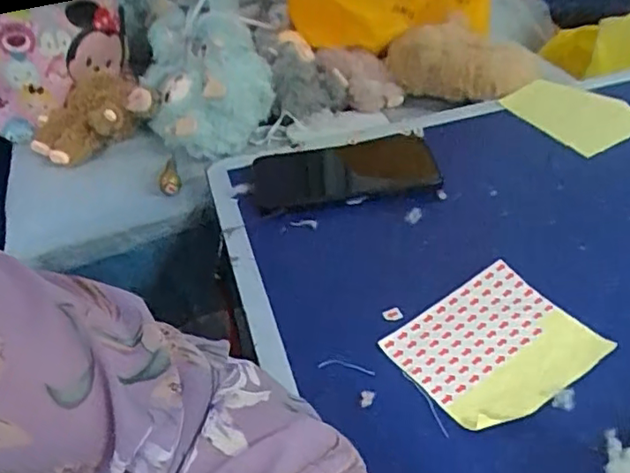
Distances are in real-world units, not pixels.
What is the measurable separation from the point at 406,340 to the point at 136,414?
19.5cm

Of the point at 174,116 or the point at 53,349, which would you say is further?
the point at 174,116

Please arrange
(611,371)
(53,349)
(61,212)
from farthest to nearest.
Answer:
(61,212)
(611,371)
(53,349)

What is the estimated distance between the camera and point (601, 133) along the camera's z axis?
2.103ft

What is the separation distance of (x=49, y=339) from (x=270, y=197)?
28.9 centimetres

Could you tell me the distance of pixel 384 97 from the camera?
654 millimetres

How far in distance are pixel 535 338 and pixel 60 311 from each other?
301mm

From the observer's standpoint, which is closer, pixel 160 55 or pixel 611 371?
pixel 611 371

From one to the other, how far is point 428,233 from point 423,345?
0.113 metres

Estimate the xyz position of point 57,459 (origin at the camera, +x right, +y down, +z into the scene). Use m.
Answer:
(-0.116, 0.101, 0.271)

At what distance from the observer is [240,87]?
1.906ft

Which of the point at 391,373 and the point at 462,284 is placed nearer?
the point at 391,373

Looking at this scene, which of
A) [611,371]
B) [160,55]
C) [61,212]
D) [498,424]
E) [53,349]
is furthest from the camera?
[160,55]

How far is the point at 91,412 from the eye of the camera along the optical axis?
10.52 inches

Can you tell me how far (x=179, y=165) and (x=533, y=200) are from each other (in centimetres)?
35.3

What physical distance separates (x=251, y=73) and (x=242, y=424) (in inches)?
15.14

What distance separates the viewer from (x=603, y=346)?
0.394 metres

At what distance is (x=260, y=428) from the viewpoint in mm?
295

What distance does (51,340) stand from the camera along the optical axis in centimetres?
25.2

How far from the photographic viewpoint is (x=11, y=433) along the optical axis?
0.791 ft

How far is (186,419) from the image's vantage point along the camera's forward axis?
0.300 metres

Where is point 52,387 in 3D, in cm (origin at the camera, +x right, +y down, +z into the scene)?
(-10.9, 6.3, 25.0)

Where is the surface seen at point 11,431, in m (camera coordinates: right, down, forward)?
(-0.122, 0.078, 0.241)
